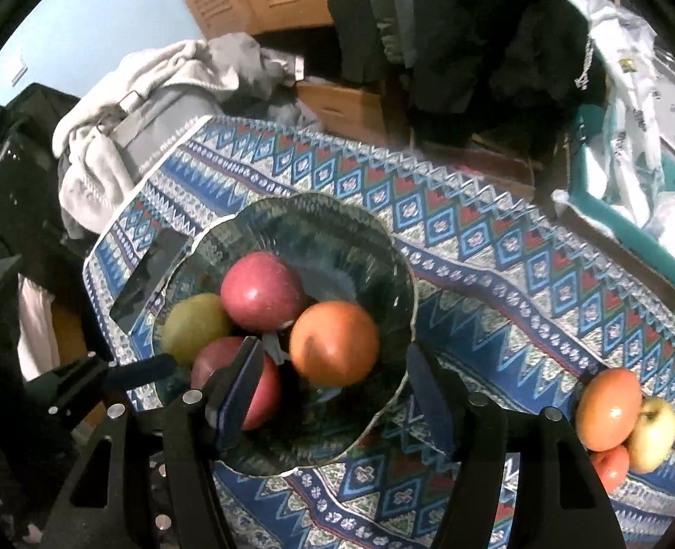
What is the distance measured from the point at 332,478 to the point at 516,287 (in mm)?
198

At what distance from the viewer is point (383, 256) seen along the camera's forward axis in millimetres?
206

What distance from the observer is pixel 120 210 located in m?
0.386

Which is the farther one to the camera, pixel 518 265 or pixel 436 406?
pixel 518 265

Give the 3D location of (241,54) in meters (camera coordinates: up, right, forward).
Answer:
(0.574, -0.247, 0.521)

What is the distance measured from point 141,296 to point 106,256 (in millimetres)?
169

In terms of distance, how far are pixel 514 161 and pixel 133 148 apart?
81.3cm

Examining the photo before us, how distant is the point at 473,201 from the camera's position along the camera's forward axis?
0.238 meters

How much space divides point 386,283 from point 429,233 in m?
0.080

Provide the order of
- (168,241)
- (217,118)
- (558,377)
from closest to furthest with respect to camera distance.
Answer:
(558,377)
(168,241)
(217,118)

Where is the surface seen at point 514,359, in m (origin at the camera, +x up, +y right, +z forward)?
(-0.063, 0.132, 0.169)

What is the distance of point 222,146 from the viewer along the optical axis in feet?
1.243

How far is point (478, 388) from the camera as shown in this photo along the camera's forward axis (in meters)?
0.168

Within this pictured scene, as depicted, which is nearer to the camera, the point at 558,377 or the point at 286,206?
the point at 558,377

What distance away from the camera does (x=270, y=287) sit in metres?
0.203

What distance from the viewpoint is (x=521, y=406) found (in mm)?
160

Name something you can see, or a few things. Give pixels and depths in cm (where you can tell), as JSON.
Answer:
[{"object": "dark patterned glass bowl", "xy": [389, 271]}, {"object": "yellow-green pear", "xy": [193, 324], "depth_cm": 20.7}, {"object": "orange-red fruit", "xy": [607, 407]}, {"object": "small red fruit", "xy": [611, 469]}, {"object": "pale yellow apple", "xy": [654, 434]}, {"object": "orange", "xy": [333, 343], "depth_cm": 16.5}]

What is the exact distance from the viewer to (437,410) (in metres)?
0.078
